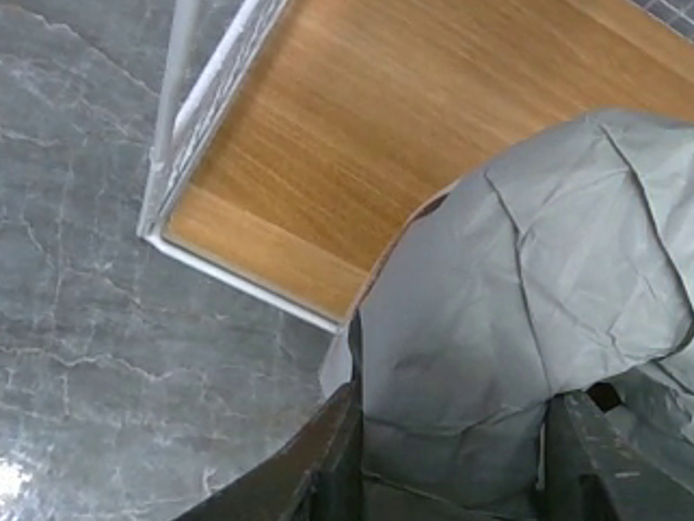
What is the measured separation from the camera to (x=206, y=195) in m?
0.30

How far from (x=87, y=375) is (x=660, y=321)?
215 mm

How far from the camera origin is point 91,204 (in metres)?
0.30

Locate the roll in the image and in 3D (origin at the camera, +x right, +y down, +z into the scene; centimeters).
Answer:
[675, 318], at (5.1, 0.9, 12.5)

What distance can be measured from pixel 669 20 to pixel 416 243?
0.30 metres

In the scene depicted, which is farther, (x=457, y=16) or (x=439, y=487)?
(x=457, y=16)

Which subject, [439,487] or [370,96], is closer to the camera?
[439,487]

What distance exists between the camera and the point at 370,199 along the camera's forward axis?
31.8cm

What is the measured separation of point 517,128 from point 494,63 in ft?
0.09

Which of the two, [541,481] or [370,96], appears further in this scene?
[370,96]

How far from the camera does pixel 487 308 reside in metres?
0.13

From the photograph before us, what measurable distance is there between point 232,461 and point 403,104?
0.15 meters

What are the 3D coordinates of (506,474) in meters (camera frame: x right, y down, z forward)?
(0.025, 0.034, 0.130)

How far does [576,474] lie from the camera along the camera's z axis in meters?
0.10

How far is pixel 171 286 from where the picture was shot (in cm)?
30.6

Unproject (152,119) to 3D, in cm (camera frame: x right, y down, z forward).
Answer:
(-6.8, -5.0, 31.9)

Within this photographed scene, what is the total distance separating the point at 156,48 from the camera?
324 millimetres

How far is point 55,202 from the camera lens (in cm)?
30.3
